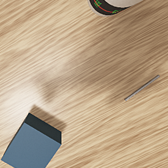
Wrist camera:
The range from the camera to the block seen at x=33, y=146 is 24 cm.
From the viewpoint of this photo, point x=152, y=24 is 26 cm away.
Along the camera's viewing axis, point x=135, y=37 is 26 cm out.
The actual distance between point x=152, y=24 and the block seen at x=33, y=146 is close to 20 cm.
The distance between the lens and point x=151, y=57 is 27 cm.
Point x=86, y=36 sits 26 cm from the camera.
